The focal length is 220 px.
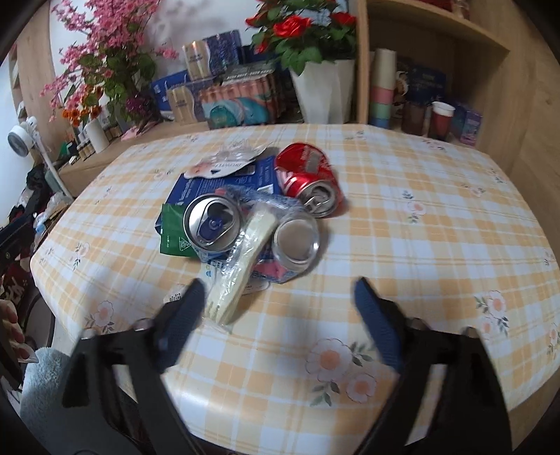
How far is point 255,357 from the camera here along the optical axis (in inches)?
6.19

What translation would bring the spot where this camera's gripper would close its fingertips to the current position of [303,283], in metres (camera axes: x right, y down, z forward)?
(0.021, 0.021, 0.075)

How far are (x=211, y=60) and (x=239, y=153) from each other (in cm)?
54.2

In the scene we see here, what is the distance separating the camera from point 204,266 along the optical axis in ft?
0.748

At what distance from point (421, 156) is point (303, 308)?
14.95 inches

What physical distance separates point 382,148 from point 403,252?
25.6 centimetres

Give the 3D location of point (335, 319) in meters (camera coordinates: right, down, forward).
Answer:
(0.049, 0.084, 0.175)

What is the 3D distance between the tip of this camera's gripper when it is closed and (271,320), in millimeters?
73

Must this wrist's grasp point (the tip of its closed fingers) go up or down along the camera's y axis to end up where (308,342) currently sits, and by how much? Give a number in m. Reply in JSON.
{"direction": "down", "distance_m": 0.064}

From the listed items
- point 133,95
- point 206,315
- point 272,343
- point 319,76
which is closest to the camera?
point 272,343

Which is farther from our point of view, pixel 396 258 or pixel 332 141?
pixel 332 141

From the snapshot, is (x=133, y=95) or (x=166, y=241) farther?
(x=133, y=95)

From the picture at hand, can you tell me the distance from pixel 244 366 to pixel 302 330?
0.198 feet

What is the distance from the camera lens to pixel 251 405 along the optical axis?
12.7cm

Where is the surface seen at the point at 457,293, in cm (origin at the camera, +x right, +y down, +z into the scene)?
(19.0, 7.4, 16.5)

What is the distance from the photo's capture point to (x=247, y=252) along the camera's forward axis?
0.608 ft

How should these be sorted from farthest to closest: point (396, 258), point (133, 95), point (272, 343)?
1. point (133, 95)
2. point (396, 258)
3. point (272, 343)

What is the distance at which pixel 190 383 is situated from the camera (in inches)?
5.49

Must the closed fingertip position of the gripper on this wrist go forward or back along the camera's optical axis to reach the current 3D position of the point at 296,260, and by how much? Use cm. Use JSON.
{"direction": "forward", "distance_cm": 6.7}

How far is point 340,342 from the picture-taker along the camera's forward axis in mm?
159

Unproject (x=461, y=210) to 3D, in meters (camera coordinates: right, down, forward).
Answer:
(0.275, -0.021, 0.243)

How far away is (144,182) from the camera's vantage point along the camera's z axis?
390 mm

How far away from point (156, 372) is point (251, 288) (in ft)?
0.523

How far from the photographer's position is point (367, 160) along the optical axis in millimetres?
347

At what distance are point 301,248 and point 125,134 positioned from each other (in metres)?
1.161

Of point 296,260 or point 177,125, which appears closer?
point 296,260

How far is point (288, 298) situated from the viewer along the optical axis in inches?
7.65
